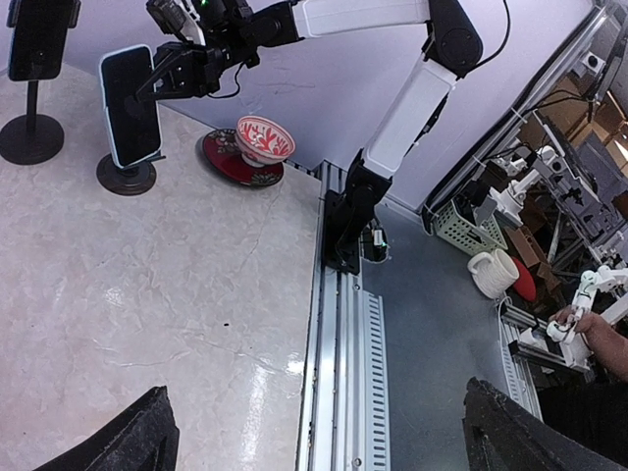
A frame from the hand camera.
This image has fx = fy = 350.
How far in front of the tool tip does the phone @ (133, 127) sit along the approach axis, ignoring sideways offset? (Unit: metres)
Measured along the approach axis, the fingertips are short of the phone @ (133, 127) by 0.334 m.
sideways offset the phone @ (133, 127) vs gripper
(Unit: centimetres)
To line the gripper up with the phone @ (133, 127), it needs to move 22.3 cm left.
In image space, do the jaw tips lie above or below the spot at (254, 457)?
The jaw tips appear above the spot at (254, 457) in the picture.
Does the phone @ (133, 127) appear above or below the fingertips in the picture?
The phone @ (133, 127) appears above the fingertips in the picture.
